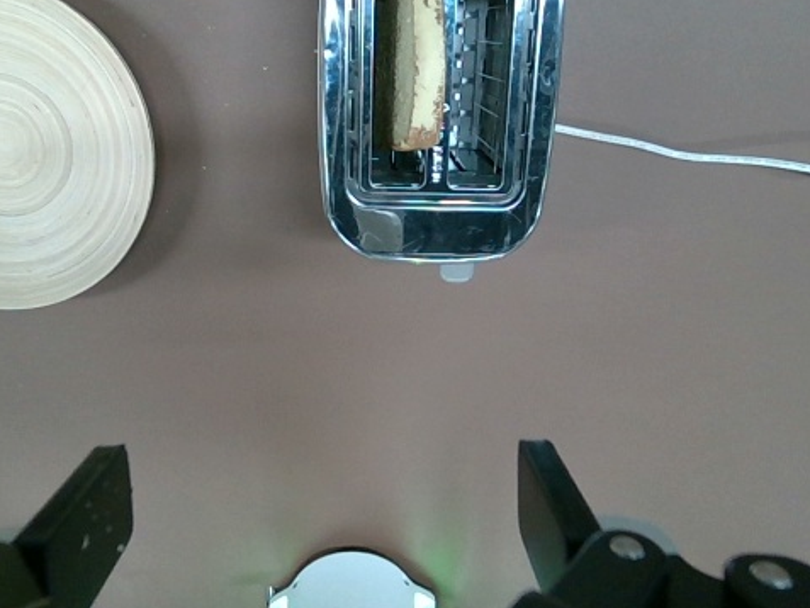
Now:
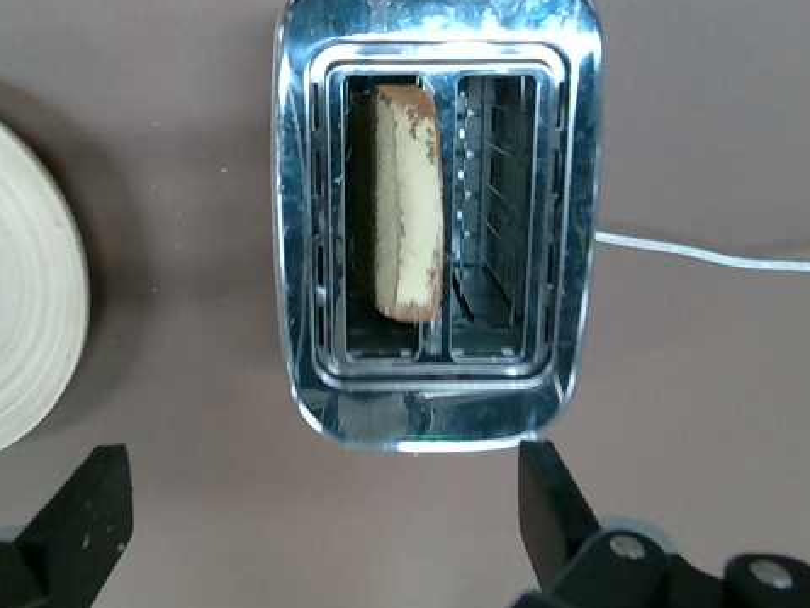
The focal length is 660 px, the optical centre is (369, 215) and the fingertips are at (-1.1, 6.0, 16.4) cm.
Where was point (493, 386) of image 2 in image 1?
[479, 208]
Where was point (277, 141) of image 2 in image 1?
[323, 13]
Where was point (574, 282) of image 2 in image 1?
[541, 130]
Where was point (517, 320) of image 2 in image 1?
[498, 169]
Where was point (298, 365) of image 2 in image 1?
[333, 191]
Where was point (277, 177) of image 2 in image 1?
[321, 43]
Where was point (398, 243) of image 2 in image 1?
[413, 82]
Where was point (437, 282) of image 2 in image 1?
[440, 113]
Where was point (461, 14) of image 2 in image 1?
out of view
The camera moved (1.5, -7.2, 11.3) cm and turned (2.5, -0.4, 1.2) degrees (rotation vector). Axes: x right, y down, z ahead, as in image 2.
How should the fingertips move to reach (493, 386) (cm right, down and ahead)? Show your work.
In image 1: (479, 208)
Lens distortion: small
Without the rotation = (479, 208) rotated by (-2.5, 0.4, -1.2) degrees = (484, 234)
Shift in y = 234 - 386 = -152 px
Pixels from centre = 234 - 215 = 19 px
Depth = (focal length · move down - pixels from centre · move ahead) / shift = (660 · (-7.2) - 19 · 11.3) / (-152) = (-4752 - 214.7) / (-152) = -4966.7 / (-152) = 32.7 cm
Right of the camera = (x - centre x) · depth / focal length = (493 - 369) · 32.7 / 660 = 6.1 cm
Down from the camera = (y - centre y) · depth / focal length = (386 - 215) · 32.7 / 660 = 8.5 cm
From the fingertips = (right, down, depth) - fingertips = (6.1, 8.5, 32.7) - (-1.1, 6.0, 16.4) = (7.2, 2.5, 16.3) cm
Between the fingers? no
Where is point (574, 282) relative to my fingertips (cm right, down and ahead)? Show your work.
In image 1: (541, 130)
Lens distortion: small
Without the rotation = (541, 130) rotated by (-2.5, 0.4, -1.2) degrees = (544, 155)
Shift in y = 155 - 282 = -127 px
Pixels from centre = 155 - 215 = -60 px
Depth = (focal length · move down - pixels from centre · move ahead) / shift = (660 · (-7.2) - (-60) · 11.3) / (-127) = (-4752 - (-678)) / (-127) = -4074 / (-127) = 32.1 cm
Right of the camera = (x - centre x) · depth / focal length = (574 - 369) · 32.1 / 660 = 10.0 cm
Down from the camera = (y - centre y) · depth / focal length = (282 - 215) · 32.1 / 660 = 3.3 cm
From the fingertips = (right, down, depth) - fingertips = (10.0, 3.3, 32.1) - (-1.1, 6.0, 16.4) = (11.1, -2.7, 15.7) cm
Between the fingers? no
